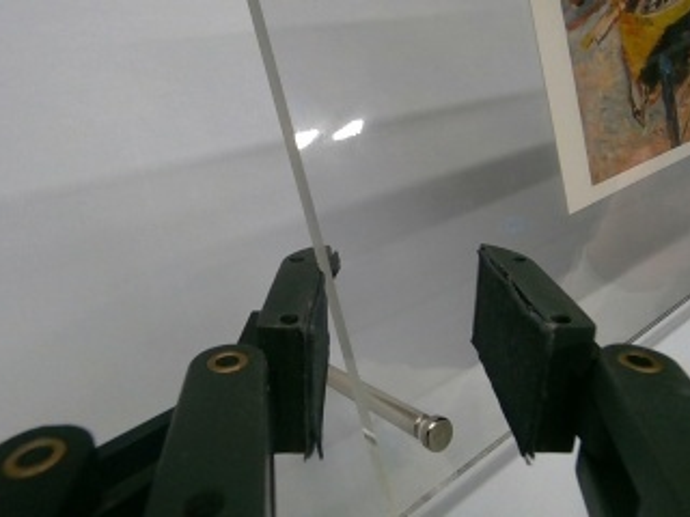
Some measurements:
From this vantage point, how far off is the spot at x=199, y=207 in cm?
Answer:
19.2 centimeters
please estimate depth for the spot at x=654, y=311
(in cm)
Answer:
21.6 centimeters
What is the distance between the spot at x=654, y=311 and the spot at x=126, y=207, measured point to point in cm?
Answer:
23.8 centimeters
